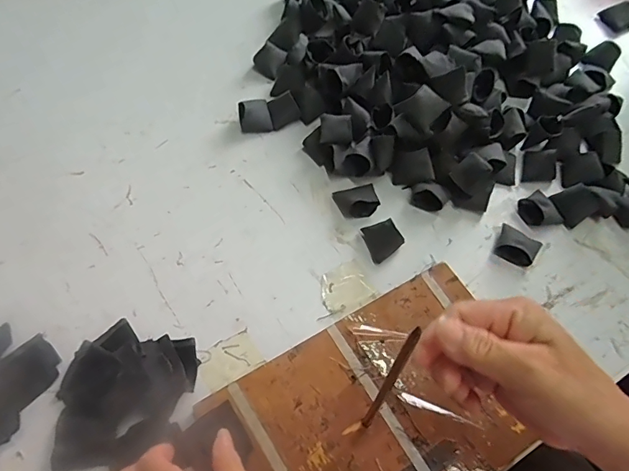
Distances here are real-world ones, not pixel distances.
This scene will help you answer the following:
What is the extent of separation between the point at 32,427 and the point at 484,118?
1.727 feet

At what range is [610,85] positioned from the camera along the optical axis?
0.581 metres

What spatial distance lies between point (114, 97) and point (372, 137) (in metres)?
0.317

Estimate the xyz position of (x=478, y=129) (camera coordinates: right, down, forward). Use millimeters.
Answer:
(182, -115, 503)

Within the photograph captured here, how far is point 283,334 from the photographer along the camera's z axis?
41.9cm

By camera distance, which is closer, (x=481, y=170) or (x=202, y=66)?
(x=481, y=170)

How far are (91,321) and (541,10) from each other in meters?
0.683

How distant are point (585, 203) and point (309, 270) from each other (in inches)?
11.77

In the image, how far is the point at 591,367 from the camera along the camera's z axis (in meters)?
0.232

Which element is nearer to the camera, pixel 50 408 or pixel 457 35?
pixel 50 408

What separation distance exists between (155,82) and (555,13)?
1.822 ft

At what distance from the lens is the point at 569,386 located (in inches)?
8.64

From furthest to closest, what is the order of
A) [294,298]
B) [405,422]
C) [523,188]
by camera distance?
[523,188], [294,298], [405,422]

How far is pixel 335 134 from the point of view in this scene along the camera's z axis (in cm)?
50.4

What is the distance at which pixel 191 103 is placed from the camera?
570 mm

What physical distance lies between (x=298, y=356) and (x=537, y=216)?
294 millimetres

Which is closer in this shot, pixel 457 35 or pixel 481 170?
pixel 481 170

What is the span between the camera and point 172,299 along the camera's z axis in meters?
0.438

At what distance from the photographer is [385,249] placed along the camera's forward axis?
452 millimetres

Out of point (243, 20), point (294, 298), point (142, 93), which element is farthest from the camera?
point (243, 20)

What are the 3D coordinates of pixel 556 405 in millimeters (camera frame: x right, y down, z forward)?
(126, 88, 221)

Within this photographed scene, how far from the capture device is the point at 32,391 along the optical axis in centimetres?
38.6

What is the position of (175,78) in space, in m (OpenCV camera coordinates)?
(-0.172, -0.193, 0.588)
